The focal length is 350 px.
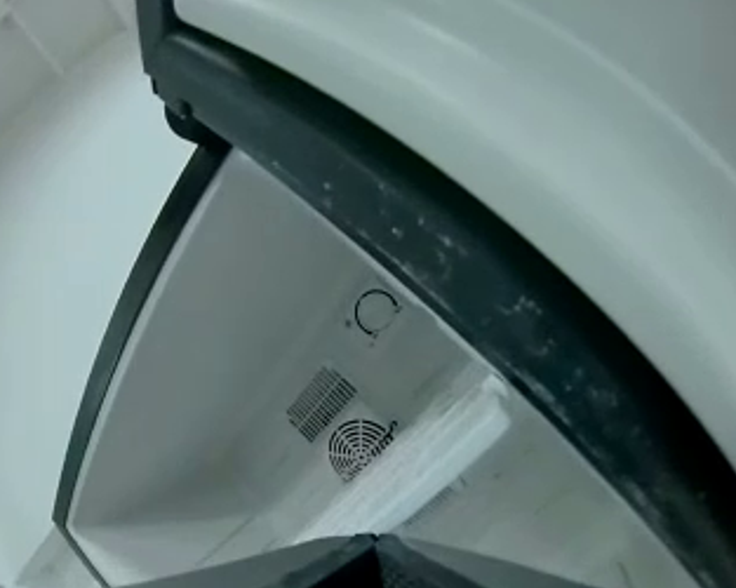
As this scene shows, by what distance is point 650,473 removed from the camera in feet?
0.19

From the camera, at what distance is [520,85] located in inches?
2.13

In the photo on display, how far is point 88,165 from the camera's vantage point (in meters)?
0.97

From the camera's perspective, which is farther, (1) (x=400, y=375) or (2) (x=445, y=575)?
(1) (x=400, y=375)

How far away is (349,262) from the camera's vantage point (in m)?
0.32

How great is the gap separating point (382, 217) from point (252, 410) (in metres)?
0.35

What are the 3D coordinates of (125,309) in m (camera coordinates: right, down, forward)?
(-0.137, 0.004, 0.179)

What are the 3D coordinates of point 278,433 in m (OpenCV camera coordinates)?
(-0.105, 0.160, 0.382)

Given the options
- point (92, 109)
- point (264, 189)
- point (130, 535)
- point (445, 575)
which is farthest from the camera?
point (92, 109)

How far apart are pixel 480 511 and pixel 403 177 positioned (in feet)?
1.17

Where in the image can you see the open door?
(671, 125)

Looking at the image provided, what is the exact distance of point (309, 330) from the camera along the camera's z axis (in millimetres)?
356

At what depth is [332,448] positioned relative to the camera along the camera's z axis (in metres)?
0.36

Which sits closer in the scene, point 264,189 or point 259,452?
point 264,189

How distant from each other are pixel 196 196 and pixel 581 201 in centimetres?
16.5

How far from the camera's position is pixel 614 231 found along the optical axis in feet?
0.15

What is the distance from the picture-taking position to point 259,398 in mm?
368

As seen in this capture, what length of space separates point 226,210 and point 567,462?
1.136ft
